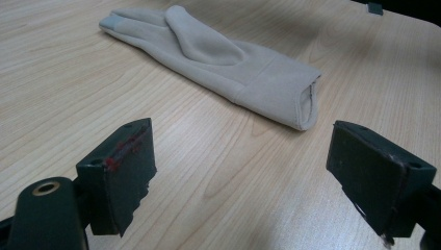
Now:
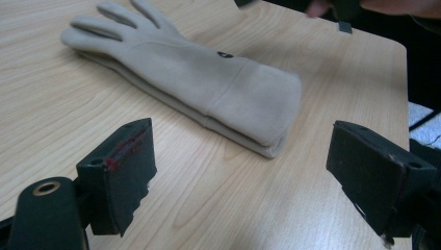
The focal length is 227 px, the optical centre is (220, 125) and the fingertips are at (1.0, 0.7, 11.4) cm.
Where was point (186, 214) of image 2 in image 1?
[216, 184]
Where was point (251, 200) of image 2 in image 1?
[280, 175]
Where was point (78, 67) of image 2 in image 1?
[108, 46]
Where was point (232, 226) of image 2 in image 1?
[261, 198]
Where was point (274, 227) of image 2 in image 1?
[303, 201]
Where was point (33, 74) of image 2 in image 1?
[67, 53]
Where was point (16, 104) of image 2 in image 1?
[52, 80]
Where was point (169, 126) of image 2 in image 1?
[197, 102]
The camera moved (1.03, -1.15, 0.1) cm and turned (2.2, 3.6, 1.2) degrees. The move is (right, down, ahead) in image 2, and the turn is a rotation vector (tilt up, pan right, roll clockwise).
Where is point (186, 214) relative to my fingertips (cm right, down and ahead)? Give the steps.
Match in image 1: (216, 184)
Lens distortion: small
With the camera's turn undone = (216, 184) rotated by (-2.2, -3.6, -1.2) degrees = (203, 194)
Parallax in y = 194 - 214 = -20 px
Pixels from centre = 194 - 125 = 69 px
Depth = (focal length × move down - pixels from centre × move ahead) / parallax = (227 × (-1.15) - 69 × 0.1) / (-20) = (-261.05 - 6.9) / (-20) = -267.95 / (-20) = 13.4 cm
Right of the camera = (x - centre x) × depth / focal length = (186 - 220) × 13.4 / 227 = -2.0 cm
Down from the camera = (y - centre y) × depth / focal length = (214 - 125) × 13.4 / 227 = 5.3 cm
From the fingertips = (right, down, depth) - fingertips = (-2.0, 5.3, 13.4) - (1.0, 0.7, 11.4) = (-3.0, 4.6, 2.0) cm
If I closed now, would that point be between the fingertips? no
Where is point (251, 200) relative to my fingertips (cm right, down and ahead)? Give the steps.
Match in image 1: (280, 175)
Lens distortion: small
With the camera's turn undone = (280, 175) rotated by (-2.2, -3.6, -1.2) degrees = (267, 182)
Parallax in y = 182 - 200 = -18 px
Pixels from centre = 182 - 125 = 57 px
Depth = (focal length × move down - pixels from centre × move ahead) / parallax = (227 × (-1.15) - 57 × 0.1) / (-18) = (-261.05 - 5.7) / (-18) = -266.75 / (-18) = 14.8 cm
Right of the camera = (x - centre x) × depth / focal length = (251 - 220) × 14.8 / 227 = 2.0 cm
Down from the camera = (y - centre y) × depth / focal length = (200 - 125) × 14.8 / 227 = 4.9 cm
From the fingertips = (right, down, depth) - fingertips = (2.0, 4.9, 14.8) - (1.0, 0.7, 11.4) = (1.0, 4.2, 3.4) cm
If I closed now, would that point be between the fingertips? no
